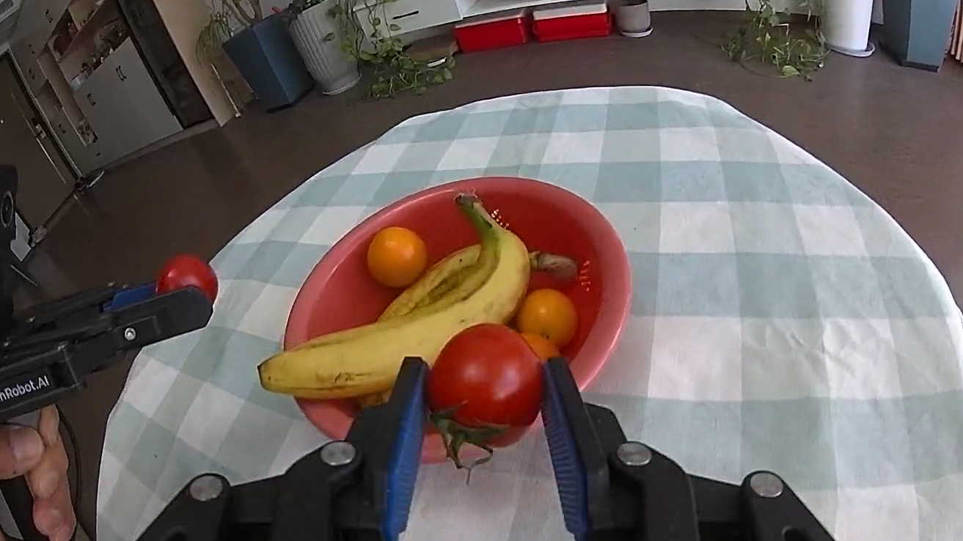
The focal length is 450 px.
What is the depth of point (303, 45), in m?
2.002
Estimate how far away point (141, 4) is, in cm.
205.2
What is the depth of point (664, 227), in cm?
30.0
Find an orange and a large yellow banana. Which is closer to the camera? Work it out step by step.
Orange: at (397, 258), depth ≈ 27.6 cm
Large yellow banana: at (348, 363), depth ≈ 19.5 cm
Comparison: 19.5 < 27.6
Answer: large yellow banana
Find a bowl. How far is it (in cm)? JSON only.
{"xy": [552, 218], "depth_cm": 27.1}
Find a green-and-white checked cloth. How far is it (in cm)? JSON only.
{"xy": [796, 341], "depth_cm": 20.9}
